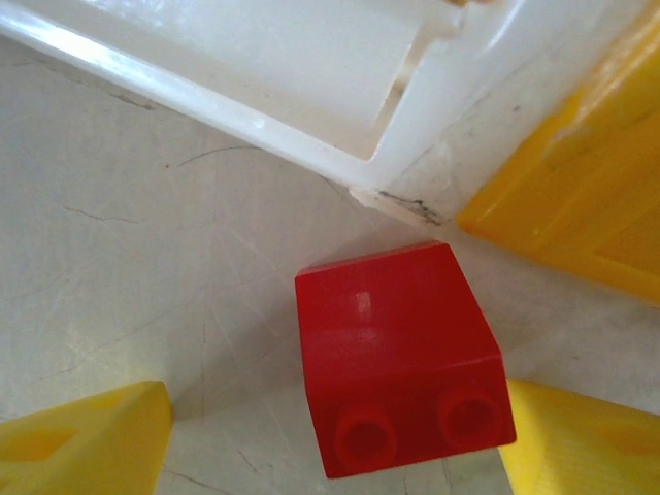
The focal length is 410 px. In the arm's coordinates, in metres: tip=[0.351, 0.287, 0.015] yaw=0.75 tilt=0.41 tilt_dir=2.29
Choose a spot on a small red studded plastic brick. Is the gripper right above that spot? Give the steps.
Small red studded plastic brick: pixel (406, 384)
Going straight down, the gripper lands at: (331, 401)
Gap right in the image: about 0.011 m
Gap up in the image: about 0.015 m
Image right, in the arm's axes = (cos(yaw), sin(yaw)) = (cos(0.75), sin(0.75)) = (0.732, 0.682)
Image up, in the arm's axes = (-sin(yaw), cos(yaw)) = (-0.682, 0.732)
Move = gap right * image right + gap up * image up = 0.011 * (0.732, 0.682) + 0.015 * (-0.682, 0.732) = (-0.002, 0.018) m
Goal = tip + move = (0.351, 0.287) + (-0.002, 0.018) = (0.349, 0.305) m
Distance to move = sqrt((-0.002)^2 + 0.018^2) = 0.018 m
Lined up (within 0.02 m)? 0.018 < 0.02, so yes
